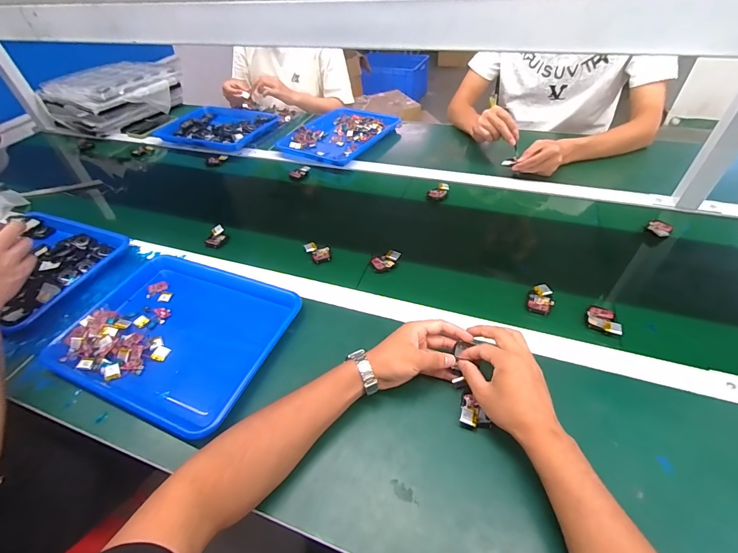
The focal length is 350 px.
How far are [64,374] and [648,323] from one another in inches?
37.08

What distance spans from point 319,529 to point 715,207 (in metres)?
0.890

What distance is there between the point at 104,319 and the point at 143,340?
0.083 m

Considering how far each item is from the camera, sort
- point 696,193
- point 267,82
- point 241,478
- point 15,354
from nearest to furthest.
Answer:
point 241,478
point 15,354
point 696,193
point 267,82

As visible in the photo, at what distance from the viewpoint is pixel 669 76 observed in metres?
0.785

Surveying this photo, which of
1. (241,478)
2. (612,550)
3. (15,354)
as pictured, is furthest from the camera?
(15,354)

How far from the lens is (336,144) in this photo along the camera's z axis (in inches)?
37.81

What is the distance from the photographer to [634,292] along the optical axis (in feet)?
2.737

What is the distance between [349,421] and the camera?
439 mm

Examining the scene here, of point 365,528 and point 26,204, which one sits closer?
point 365,528

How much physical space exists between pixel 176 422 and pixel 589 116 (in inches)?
45.53

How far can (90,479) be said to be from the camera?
611 mm

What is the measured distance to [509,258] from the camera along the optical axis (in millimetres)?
1239

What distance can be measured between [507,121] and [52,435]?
3.498ft

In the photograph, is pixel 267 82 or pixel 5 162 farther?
pixel 5 162

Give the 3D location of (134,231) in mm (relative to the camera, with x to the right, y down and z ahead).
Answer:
(-991, -190, 1484)

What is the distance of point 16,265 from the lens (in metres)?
0.500

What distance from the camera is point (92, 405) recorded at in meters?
0.484

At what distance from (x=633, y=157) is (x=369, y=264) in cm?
73.4

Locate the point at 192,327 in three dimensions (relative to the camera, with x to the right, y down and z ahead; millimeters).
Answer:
(-284, 82, 565)

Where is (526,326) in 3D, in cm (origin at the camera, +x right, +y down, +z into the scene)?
(24.7, 7.9, 55.2)

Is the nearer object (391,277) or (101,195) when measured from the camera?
(391,277)

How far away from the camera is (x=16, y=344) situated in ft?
1.795
